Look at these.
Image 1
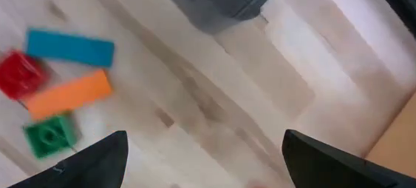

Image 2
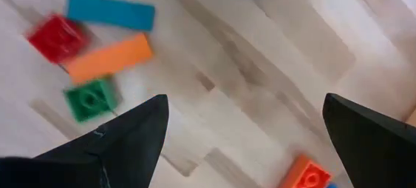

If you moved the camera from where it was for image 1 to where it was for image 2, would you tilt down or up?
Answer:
down
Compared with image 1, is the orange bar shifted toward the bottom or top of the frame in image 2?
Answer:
top
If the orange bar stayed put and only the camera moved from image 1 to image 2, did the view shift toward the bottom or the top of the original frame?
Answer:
the bottom
